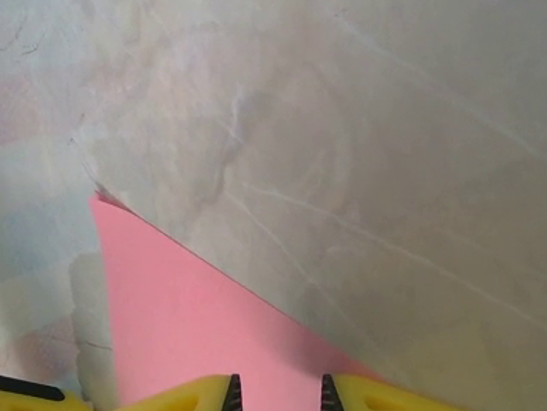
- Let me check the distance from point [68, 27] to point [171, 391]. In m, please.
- 0.08 m
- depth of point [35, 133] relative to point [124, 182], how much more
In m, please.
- 0.03 m
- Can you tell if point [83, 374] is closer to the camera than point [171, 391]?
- no
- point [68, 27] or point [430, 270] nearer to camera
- point [430, 270]
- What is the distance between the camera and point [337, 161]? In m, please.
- 0.08 m
